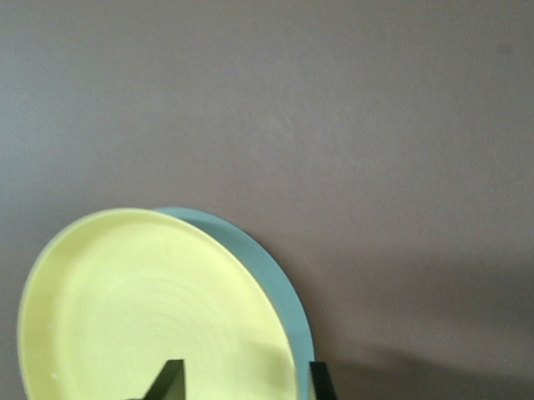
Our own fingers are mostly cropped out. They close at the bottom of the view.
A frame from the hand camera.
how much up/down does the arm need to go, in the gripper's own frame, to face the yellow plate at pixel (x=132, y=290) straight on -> Up: 2.4 cm
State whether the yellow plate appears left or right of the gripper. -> Left
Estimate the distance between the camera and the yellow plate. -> About 22.8 cm
